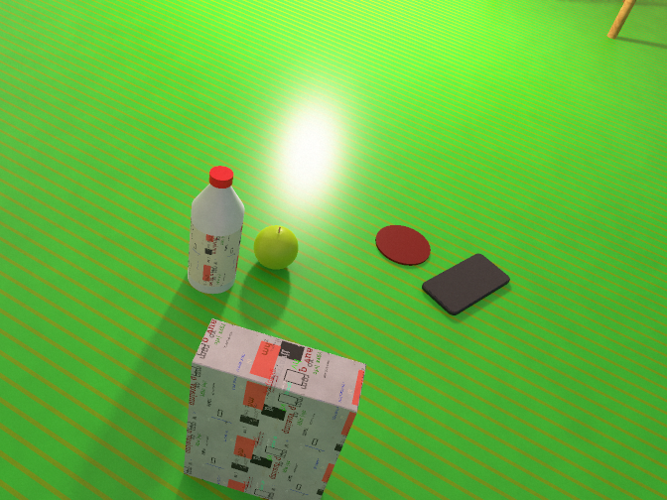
For the box at 268,413 and pixel 383,162, which is farther from the camera?
Answer:
Pixel 383,162
Would the coaster at 402,245 be more than 60 cm from the camera in this shot?
Answer:
Yes
What's the straight distance from the phone at 466,284 over to the bottle at 215,234, in centimeters?
Answer:
41.4 cm
What is the direct line distance between the box at 268,413 and the coaster at 402,245, in centimeters?
Answer:
51.8 cm
How far from pixel 175,376 is pixel 497,211, in centimeters?
Answer:
67.5 cm
What is the distance between the camera and pixel 380,104, in centimeters?
Answer:
136.2 cm
Estimate the camera's range to the bottle at 215,234. Report lengths in centimeters.
Answer:
80.0 cm
How much deeper does the phone at 466,284 sit in the image than pixel 175,376, in centimeters?
Answer:
21.9 cm
